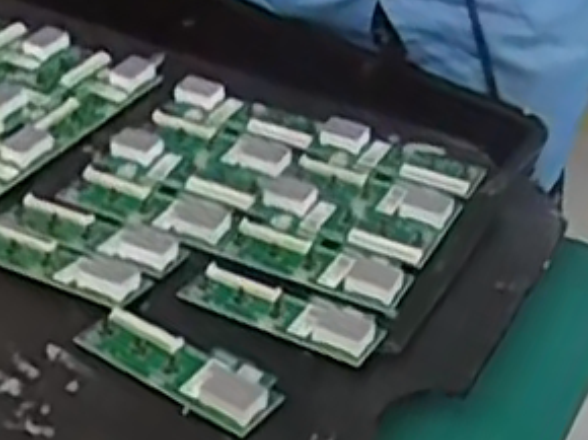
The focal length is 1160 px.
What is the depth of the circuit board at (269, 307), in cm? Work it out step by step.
Edges: (192, 280), (377, 348)
Physical size ≈ 9.8 cm
Apparent size = √((377 - 192)² + (348 - 280)²) = 197 px
Depth = focal length · physical size / apparent size = 1160 · 9.8 / 197 = 57.7 cm
